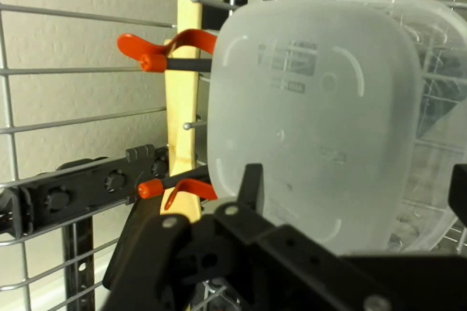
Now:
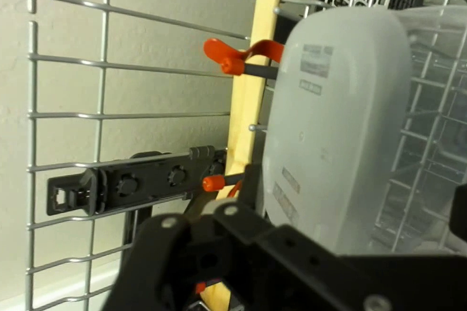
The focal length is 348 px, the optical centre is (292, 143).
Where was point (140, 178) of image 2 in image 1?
[72, 189]
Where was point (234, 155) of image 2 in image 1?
[176, 152]
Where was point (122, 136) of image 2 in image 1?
[47, 145]
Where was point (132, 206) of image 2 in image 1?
[67, 220]
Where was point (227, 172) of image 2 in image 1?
[171, 171]
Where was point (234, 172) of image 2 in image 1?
[179, 170]
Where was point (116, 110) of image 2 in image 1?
[33, 119]
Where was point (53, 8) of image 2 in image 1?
out of view
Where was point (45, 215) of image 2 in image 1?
out of view
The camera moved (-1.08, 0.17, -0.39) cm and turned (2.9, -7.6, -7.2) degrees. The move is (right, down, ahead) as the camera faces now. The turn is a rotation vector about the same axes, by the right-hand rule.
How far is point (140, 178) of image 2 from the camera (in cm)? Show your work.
Match in image 1: (72, 189)
Lens distortion: small
With the camera's turn undone = (72, 189) rotated by (-2.9, 7.6, 7.2) degrees = (126, 180)
Disparity in x = 126 − 140 = -14 px
Pixels from centre = 126 − 292 = -166 px
Depth = (focal length × move right − pixels from centre × move ahead) ÷ disparity = (348 × (-1.08) − (-166) × (-0.39)) ÷ (-14) = (-375.84 − 64.74) ÷ (-14) = -440.58 ÷ (-14) = 31.5 cm
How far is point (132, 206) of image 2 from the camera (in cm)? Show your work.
Match in image 1: (67, 220)
Lens distortion: small
With the camera's turn undone = (67, 220) rotated by (-2.9, 7.6, 7.2) degrees = (118, 208)
Disparity in x = 118 − 132 = -14 px
Pixels from centre = 118 − 292 = -174 px
Depth = (focal length × move right − pixels from centre × move ahead) ÷ disparity = (348 × (-1.08) − (-174) × (-0.39)) ÷ (-14) = (-375.84 − 67.86) ÷ (-14) = -443.7 ÷ (-14) = 31.7 cm
